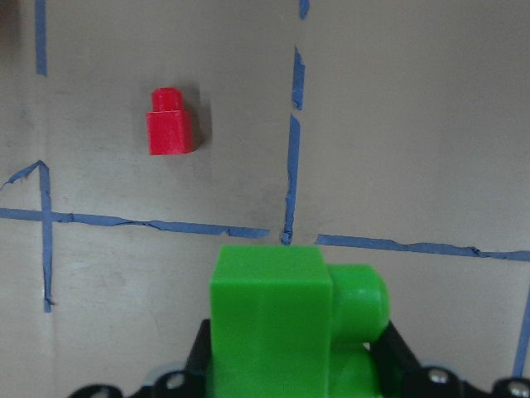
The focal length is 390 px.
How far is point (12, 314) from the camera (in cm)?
40.3
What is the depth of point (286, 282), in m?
0.119
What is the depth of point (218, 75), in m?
0.349
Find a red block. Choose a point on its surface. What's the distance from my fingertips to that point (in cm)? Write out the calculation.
Where the fingertips would meet: pixel (295, 337), depth ~ 16.0 cm
Red block: pixel (170, 134), depth ~ 33.0 cm
Forward = object depth - fingertip depth = 33.0 - 16.0 = 17.0 cm
Right of the fingertips ~ -9.4 cm
Down from the fingertips ~ -11.3 cm
Straight-line distance = sqrt(forward**2 + right**2 + down**2) = sqrt(17.0**2 + (-9.4)**2 + (-11.3)**2) = 22.5 cm
